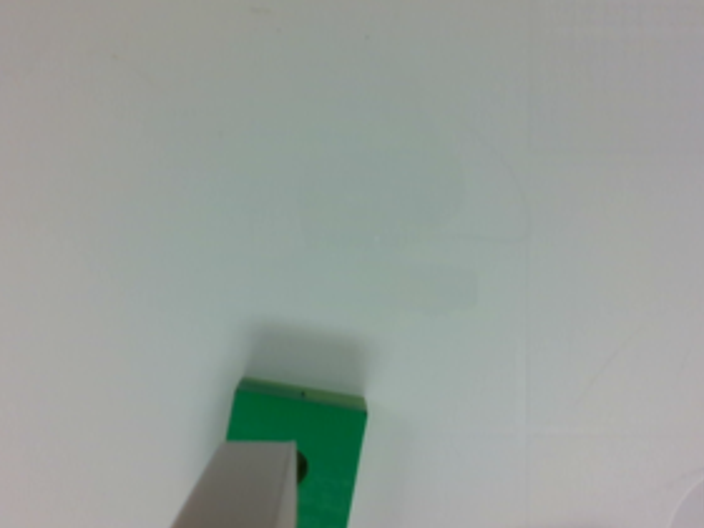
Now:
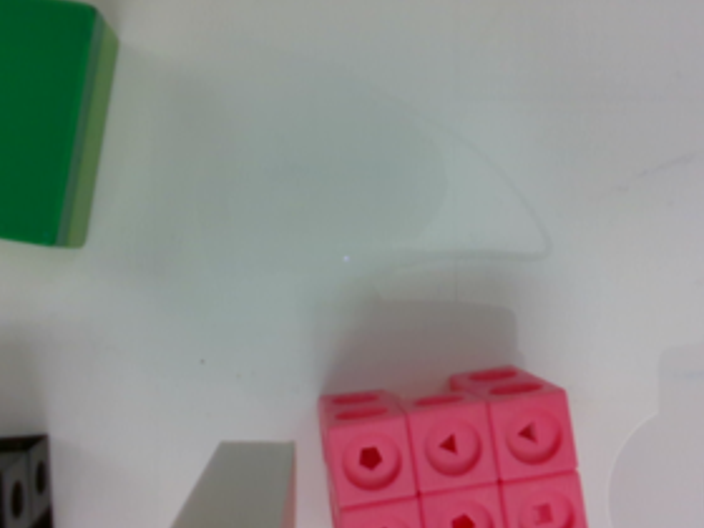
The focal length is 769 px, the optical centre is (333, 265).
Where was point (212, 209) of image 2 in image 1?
[415, 497]
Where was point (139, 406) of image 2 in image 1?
out of view
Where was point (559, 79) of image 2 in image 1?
[625, 420]
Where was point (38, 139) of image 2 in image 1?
[335, 484]
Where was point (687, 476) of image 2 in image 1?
out of view
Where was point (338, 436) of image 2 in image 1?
out of view
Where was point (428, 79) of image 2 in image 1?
[544, 420]
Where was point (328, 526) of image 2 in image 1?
out of view
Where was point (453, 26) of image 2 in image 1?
[560, 389]
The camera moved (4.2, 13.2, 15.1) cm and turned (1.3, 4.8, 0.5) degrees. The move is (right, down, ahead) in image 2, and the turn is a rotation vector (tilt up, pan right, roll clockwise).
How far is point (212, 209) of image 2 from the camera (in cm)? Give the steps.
In image 1: (415, 497)
Lens distortion: small
With the camera's turn undone = (415, 497) rotated by (-1.3, -4.8, -0.5) degrees = (353, 514)
Parallax in y = 514 - 209 = 305 px
Pixels from centre = 514 - 265 = 249 px
Depth = (focal length * move down - pixels from centre * move ahead) / parallax = (769 * 13.2 - 249 * 15.1) / 305 = (10150.8 - 3759.9) / 305 = 6390.9 / 305 = 21.0 cm
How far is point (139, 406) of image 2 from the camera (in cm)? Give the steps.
In image 1: out of view, so can't triangulate
Estimated depth ~ 20.9 cm
